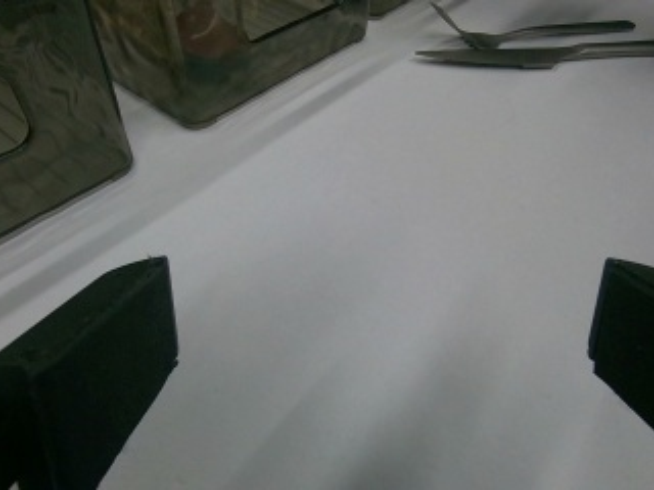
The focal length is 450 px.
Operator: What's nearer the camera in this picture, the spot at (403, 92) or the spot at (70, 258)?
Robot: spot at (70, 258)
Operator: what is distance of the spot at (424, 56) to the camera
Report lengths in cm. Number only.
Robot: 28.4
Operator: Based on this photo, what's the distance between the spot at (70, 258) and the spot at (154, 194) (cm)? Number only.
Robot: 4.2
